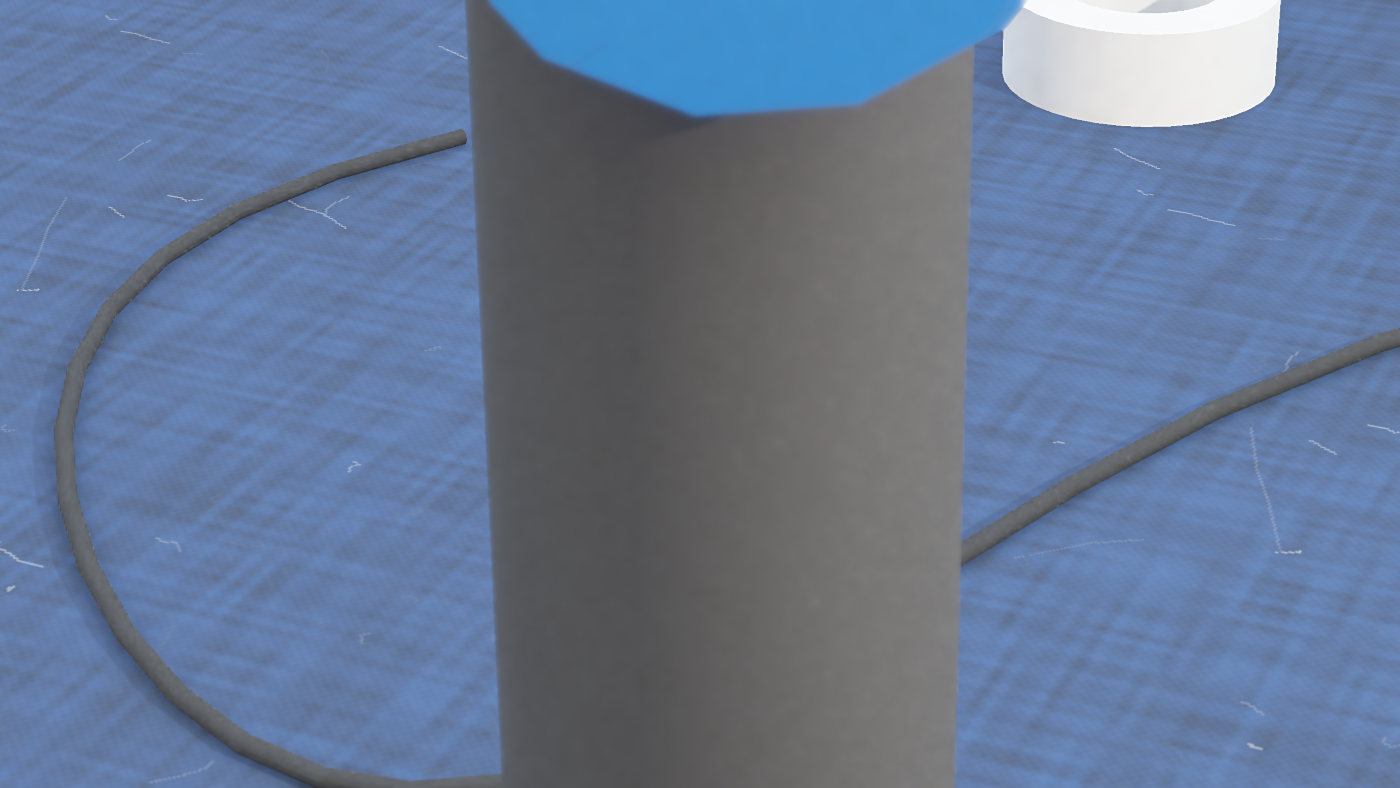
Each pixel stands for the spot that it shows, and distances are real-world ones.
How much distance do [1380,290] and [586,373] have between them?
0.334m

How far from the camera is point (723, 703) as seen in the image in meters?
0.291

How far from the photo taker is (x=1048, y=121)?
657mm

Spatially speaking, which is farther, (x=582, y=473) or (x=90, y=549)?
(x=90, y=549)

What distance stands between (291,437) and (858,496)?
27.2 centimetres

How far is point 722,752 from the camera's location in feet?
0.961

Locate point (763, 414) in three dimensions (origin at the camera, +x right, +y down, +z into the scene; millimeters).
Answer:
(5, 2, 278)

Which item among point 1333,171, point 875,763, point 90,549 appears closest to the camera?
point 875,763

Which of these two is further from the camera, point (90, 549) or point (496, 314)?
point (90, 549)

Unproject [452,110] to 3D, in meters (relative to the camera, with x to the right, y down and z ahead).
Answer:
(-0.049, -0.056, 0.666)

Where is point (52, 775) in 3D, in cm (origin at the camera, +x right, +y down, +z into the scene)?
(-8.8, 5.2, 45.9)

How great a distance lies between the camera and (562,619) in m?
0.294

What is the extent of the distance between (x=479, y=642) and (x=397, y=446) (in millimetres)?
62

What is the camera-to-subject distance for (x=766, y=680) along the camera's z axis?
290mm

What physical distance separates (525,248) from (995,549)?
241 millimetres

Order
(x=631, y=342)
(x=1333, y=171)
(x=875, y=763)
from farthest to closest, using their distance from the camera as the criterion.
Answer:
1. (x=1333, y=171)
2. (x=875, y=763)
3. (x=631, y=342)

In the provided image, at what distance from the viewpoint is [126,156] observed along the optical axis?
64.8 cm

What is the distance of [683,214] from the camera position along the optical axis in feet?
0.885

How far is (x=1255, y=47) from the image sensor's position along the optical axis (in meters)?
0.656

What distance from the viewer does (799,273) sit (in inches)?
10.74

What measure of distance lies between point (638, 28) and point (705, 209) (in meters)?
0.022

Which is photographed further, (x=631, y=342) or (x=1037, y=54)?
(x=1037, y=54)
